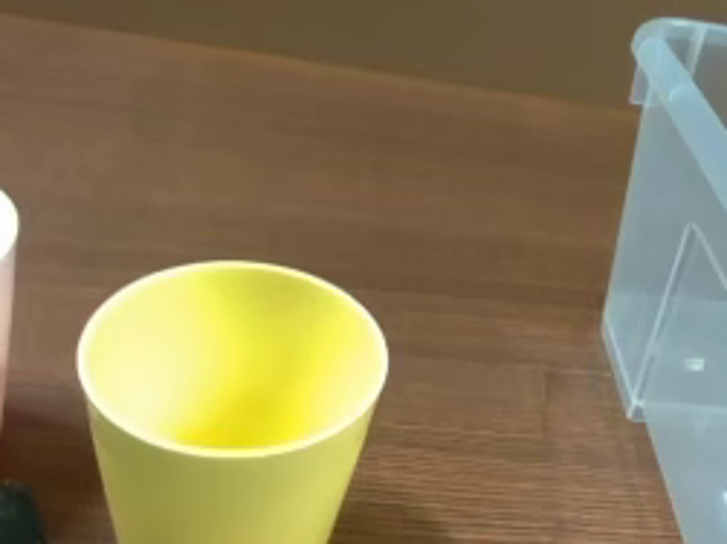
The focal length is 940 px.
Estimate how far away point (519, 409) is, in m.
0.36
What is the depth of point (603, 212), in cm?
51.3
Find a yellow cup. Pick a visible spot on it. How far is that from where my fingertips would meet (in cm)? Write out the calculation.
Where the fingertips would meet: at (489, 532), depth ≈ 9.5 cm
Yellow cup: at (227, 351), depth ≈ 27.9 cm
Forward = object depth − fingertip depth = 27.9 − 9.5 = 18.4 cm
Right of the fingertips ≈ -8.0 cm
Down from the fingertips ≈ 1.1 cm
Distance = √(forward² + right² + down²) = √(18.4² + (-8.0)² + 1.1²) = 20.1 cm
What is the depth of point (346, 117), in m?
0.55
